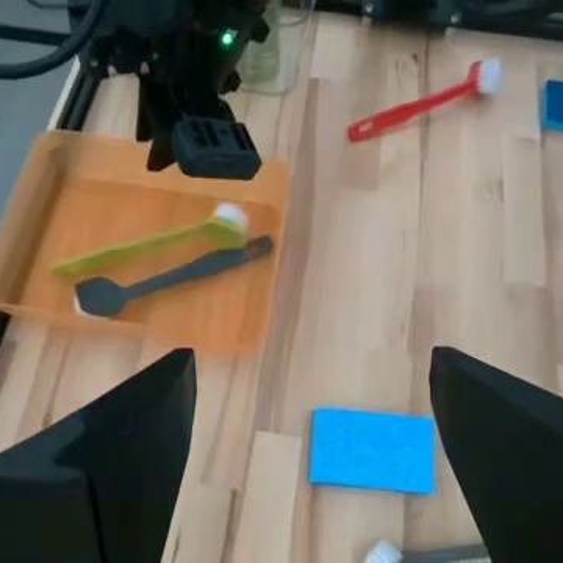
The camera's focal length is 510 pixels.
Tell me how far the end effector's fingertips are from the green brush near (224, 227). (in cm) Write numbers in words.
Forty centimetres.
what's the side-to-side gap from the fingers to the dark grey brush near (102, 296)
(in cm) Write numbers in words.
Seventeen centimetres left.
Work out how far the dark grey brush near (102, 296) is from the camera's viewpoint. (in cm) Write numbers in words.
Forty-six centimetres.
